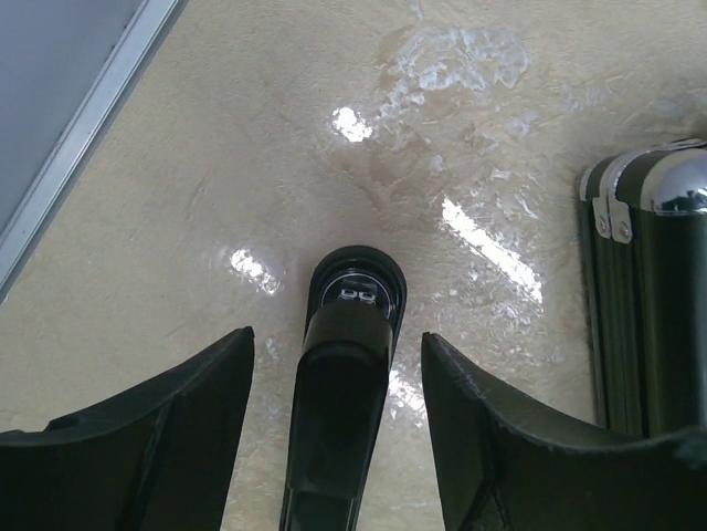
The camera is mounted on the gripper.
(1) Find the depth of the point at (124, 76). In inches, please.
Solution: It's about 6.9 in away.
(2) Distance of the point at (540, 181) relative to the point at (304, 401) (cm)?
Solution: roughly 12.5 cm
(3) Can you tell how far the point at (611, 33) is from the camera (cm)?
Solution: Roughly 16.0 cm from the viewpoint.
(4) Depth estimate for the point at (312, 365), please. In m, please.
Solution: Maybe 0.124 m.
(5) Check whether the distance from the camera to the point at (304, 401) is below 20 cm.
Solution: yes
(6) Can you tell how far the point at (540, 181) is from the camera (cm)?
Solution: The camera is 17.4 cm from the point at (540, 181).
